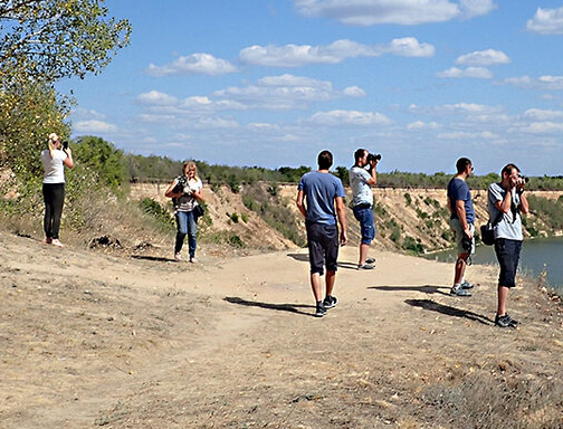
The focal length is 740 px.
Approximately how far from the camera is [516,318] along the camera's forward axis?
11223mm

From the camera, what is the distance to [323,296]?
39.2 feet

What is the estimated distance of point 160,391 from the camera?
7.87m

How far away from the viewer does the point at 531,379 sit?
873cm

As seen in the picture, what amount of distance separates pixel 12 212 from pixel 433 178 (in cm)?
5222

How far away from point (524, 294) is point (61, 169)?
351 inches

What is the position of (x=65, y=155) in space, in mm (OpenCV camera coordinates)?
(-3907, -1136, 14660)

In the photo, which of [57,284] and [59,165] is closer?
[57,284]

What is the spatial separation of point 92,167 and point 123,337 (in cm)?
1586

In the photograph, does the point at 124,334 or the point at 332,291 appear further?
the point at 332,291

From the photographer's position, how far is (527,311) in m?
11.8

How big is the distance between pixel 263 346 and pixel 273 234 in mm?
30065

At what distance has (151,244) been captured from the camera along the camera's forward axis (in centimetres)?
1976

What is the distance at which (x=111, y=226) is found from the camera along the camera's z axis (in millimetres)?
20059

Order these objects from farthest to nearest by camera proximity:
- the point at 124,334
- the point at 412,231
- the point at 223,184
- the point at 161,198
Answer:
the point at 412,231 → the point at 223,184 → the point at 161,198 → the point at 124,334

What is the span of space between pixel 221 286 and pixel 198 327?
10.00ft

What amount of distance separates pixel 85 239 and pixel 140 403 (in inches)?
436

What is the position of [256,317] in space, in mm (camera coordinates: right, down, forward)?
(-306, 1486, 11183)

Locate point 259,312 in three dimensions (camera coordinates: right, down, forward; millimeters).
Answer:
(-268, 1455, 11564)

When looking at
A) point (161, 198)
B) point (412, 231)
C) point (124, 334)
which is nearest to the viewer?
point (124, 334)

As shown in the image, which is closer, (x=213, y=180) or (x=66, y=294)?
(x=66, y=294)

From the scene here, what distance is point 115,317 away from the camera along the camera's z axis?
10633mm

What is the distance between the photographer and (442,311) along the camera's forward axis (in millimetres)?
11241
